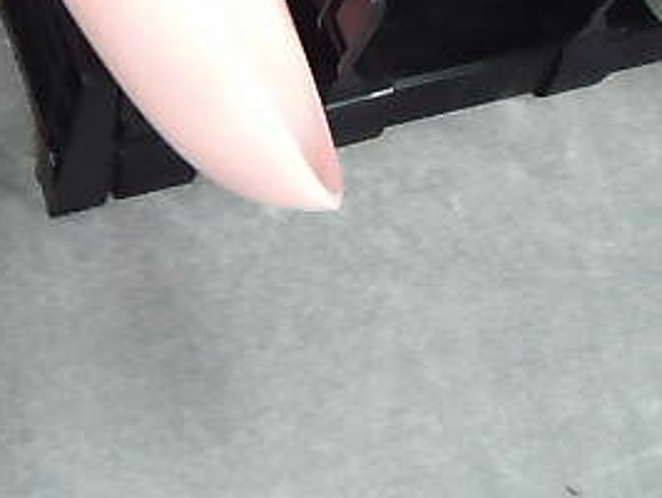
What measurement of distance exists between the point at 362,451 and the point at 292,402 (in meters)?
0.024

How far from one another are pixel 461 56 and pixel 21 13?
12.9 cm

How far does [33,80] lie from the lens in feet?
1.013

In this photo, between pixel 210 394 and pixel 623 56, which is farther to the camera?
pixel 623 56

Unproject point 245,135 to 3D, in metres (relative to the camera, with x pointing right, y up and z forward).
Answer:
(-0.015, 0.020, 0.202)

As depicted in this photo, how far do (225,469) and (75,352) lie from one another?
5.2 centimetres

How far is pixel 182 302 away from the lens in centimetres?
31.5

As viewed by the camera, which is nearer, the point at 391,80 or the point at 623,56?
the point at 391,80

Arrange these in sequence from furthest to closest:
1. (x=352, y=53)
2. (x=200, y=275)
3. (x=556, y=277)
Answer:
(x=556, y=277) > (x=200, y=275) > (x=352, y=53)

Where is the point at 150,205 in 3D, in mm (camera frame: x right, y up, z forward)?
(-52, 12, 322)

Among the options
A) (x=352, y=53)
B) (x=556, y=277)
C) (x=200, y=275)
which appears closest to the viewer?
(x=352, y=53)

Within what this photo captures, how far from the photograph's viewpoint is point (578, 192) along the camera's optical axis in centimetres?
36.6

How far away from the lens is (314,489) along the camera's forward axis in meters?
0.310

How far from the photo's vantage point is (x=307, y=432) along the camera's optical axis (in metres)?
0.314

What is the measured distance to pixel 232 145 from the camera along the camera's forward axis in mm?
204

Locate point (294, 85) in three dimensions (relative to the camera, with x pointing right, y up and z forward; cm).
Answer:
(-0.9, 3.8, 26.9)

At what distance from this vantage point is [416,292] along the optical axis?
338mm

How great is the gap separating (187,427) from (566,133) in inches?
6.25

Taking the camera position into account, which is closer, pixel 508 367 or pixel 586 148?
pixel 508 367

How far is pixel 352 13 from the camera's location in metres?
0.294

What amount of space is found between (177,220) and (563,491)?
0.138 metres

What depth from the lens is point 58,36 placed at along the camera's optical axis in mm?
250

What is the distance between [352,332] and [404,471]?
1.69 inches
